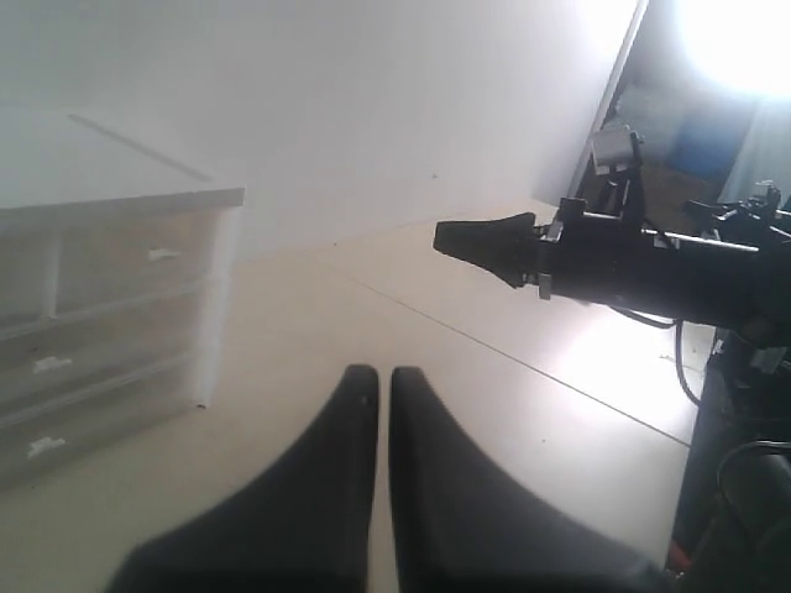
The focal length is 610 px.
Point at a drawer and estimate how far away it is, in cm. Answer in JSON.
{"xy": [130, 258], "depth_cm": 46.4}
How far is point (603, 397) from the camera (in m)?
0.762
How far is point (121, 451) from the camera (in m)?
0.527
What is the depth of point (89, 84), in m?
0.622
